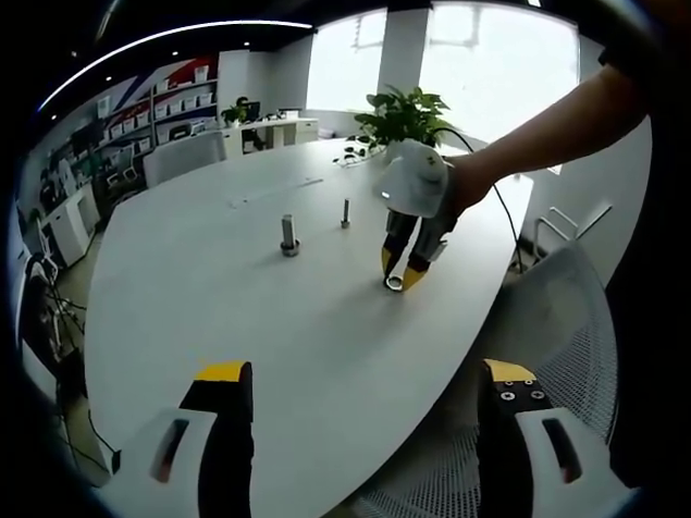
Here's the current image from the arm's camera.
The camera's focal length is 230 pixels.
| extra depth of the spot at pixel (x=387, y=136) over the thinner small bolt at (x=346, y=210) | 0.37 m |
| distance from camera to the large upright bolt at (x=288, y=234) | 0.36 m |
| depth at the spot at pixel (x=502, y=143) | 0.21 m |
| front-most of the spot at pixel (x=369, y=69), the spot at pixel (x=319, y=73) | the spot at pixel (x=369, y=69) |
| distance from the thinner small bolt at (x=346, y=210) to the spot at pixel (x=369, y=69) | 3.27 m |
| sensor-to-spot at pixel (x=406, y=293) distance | 0.32 m |
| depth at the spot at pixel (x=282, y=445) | 0.15 m |
